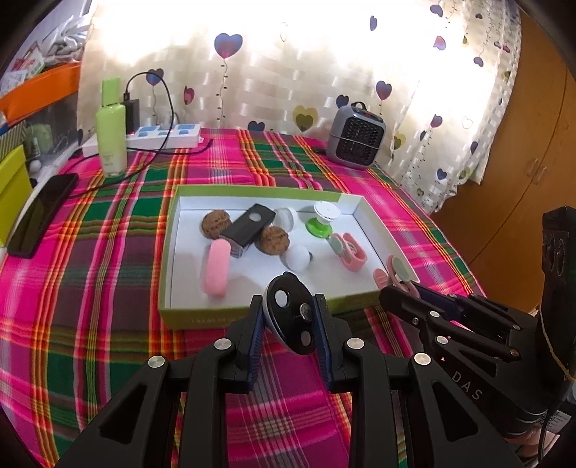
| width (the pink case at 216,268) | 20 mm |
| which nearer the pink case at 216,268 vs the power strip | The pink case |
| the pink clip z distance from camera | 231 mm |
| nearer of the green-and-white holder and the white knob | The white knob |
